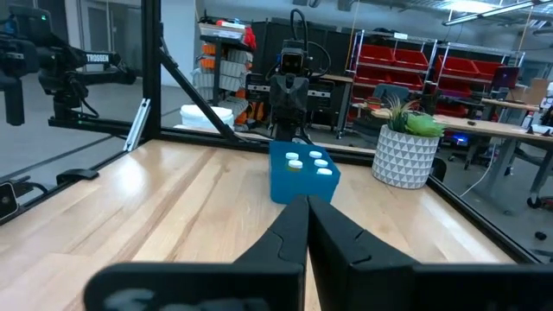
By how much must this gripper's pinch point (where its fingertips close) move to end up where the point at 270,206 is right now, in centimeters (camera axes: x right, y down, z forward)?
(-2.5, 6.7, 37.9)

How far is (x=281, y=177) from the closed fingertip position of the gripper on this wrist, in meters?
0.372

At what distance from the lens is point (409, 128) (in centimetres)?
62.3

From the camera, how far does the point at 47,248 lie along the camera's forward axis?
0.325 m

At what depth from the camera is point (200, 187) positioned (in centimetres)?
52.0

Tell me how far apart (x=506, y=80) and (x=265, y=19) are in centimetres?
349.7

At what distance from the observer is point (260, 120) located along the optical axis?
3539 millimetres

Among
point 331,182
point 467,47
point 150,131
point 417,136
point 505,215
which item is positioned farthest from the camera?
point 467,47

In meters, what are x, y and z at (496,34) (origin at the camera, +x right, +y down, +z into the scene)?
(3.490, -1.965, 4.425)

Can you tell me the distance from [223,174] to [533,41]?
574.5 cm

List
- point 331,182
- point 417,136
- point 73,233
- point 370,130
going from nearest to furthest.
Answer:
point 73,233 → point 331,182 → point 417,136 → point 370,130

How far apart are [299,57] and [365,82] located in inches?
149.64

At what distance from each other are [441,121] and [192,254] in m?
2.733

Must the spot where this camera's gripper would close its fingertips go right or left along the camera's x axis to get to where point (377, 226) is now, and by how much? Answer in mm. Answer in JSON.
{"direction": "right", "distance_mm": 155}

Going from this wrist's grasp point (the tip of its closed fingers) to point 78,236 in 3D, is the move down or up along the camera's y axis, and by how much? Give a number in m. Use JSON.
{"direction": "down", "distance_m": 0.082}

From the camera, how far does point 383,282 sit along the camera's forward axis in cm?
4.4

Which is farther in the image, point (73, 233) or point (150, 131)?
point (150, 131)

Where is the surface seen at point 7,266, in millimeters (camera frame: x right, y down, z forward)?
(-286, 116, 293)

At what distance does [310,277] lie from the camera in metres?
0.335

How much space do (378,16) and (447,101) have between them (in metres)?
1.946

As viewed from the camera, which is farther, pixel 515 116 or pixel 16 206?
pixel 515 116

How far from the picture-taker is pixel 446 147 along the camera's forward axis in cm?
388.2

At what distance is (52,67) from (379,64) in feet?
13.258

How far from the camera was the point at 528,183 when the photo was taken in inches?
134.92

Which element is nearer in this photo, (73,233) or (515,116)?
(73,233)

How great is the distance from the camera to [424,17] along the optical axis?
14.857ft

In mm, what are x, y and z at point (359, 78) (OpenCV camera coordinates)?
(1201, -1158, 4100)
